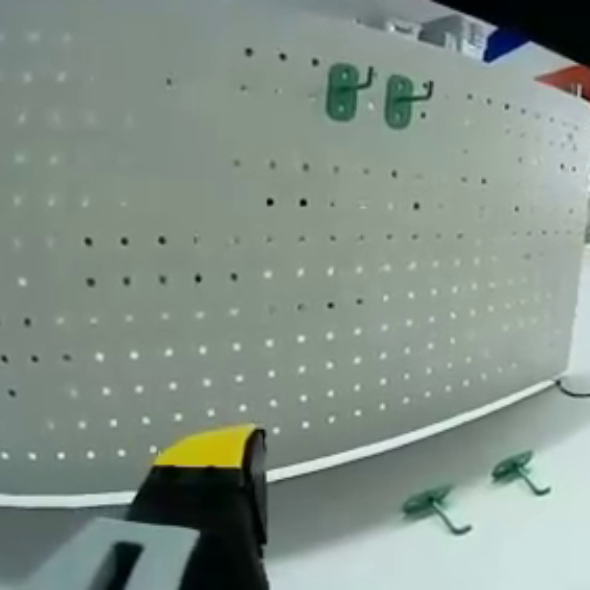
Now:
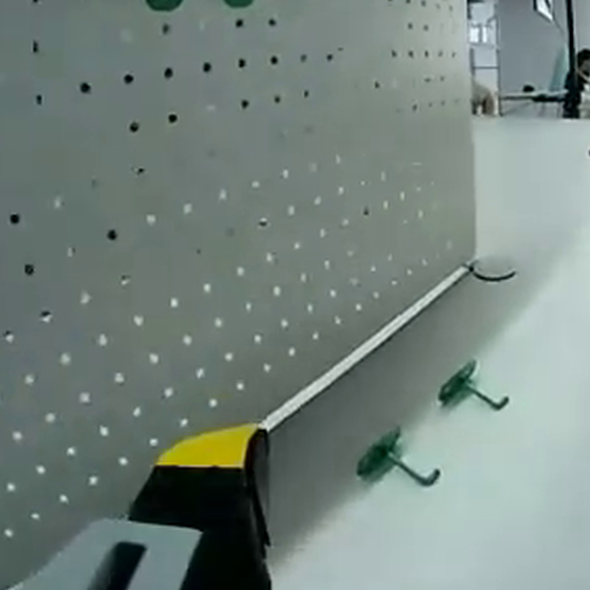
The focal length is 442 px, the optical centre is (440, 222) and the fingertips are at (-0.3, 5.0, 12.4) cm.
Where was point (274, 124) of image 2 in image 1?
[410, 225]
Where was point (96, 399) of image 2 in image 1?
[182, 391]
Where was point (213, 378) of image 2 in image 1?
[283, 410]
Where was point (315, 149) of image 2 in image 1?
[439, 251]
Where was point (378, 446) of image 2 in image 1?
[427, 495]
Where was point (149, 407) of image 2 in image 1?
[222, 413]
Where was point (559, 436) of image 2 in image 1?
out of view
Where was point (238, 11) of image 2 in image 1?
[395, 132]
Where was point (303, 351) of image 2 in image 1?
[368, 415]
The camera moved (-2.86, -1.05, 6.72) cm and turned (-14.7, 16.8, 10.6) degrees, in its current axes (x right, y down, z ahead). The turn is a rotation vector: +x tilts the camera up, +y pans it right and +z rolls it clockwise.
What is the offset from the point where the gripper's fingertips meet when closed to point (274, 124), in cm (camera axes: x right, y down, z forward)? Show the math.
In image 1: (410, 225)
Lens distortion: too large to triangulate
Estimated depth: about 27.0 cm
Right of the camera: about -10.9 cm
Down from the camera: about -6.5 cm
Offset = (right, down, depth) - fingertips = (-10.9, -6.5, 27.0) - (-0.3, 5.0, 12.4) = (-10.6, -11.5, 14.6) cm
Would the fingertips close on that exact spot? no
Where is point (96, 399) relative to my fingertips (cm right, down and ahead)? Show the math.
In image 1: (182, 391)
Lens distortion: too large to triangulate
Estimated depth: about 17.5 cm
Right of the camera: about -19.1 cm
Down from the camera: about 9.8 cm
Offset = (right, down, depth) - fingertips = (-19.1, 9.8, 17.5) - (-0.3, 5.0, 12.4) = (-18.8, 4.8, 5.1) cm
Would the fingertips close on that exact spot? no
